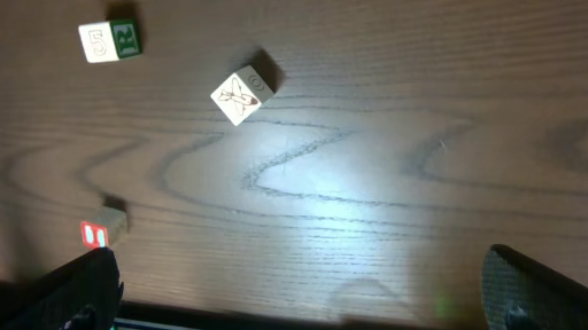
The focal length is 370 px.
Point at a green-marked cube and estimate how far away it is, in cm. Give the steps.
Pixel: (109, 37)
Edges: (108, 22), (113, 59)
Span in pixels = √((113 − 108)² + (59 − 22)²) = 37 px
Physical span ≈ 2.8 cm
Distance = focal length × physical span / span in pixels = 370 × 2.8 / 37 = 28.0 cm
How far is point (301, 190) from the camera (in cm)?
32.0
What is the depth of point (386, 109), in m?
0.276
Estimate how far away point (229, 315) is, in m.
0.398
